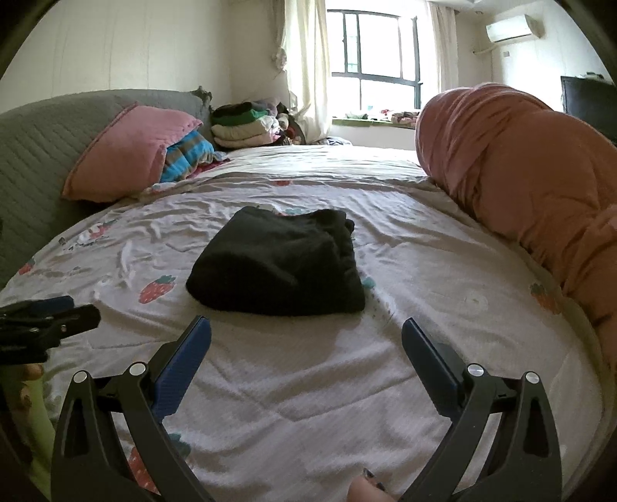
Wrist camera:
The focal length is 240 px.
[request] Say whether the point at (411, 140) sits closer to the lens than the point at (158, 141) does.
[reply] no
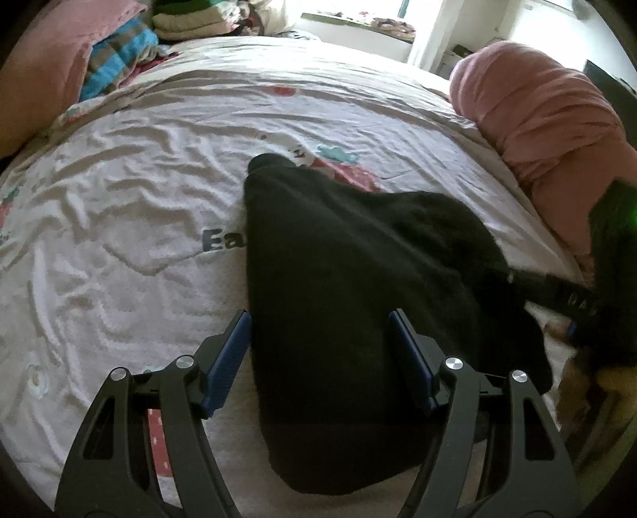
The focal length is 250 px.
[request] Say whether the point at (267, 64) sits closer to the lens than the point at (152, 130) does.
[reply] no
